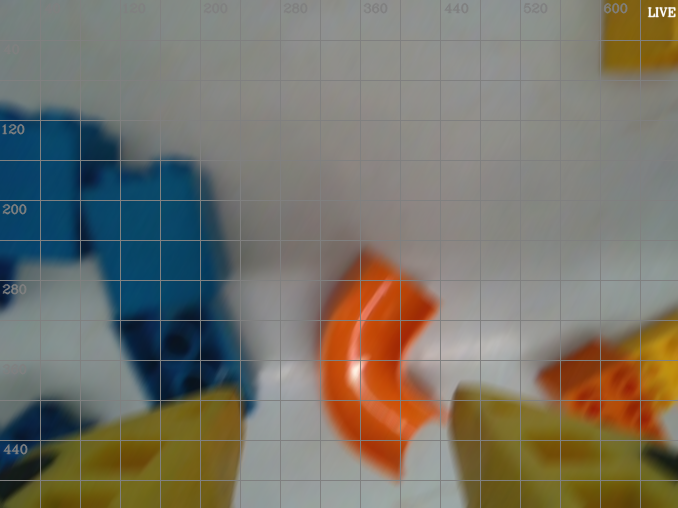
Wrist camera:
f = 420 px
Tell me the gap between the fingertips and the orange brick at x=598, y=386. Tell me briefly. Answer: Roughly 123 mm.
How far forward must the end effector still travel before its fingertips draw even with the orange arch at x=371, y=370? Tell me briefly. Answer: I'd say 50 mm.
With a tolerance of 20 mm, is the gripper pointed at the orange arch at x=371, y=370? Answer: No.
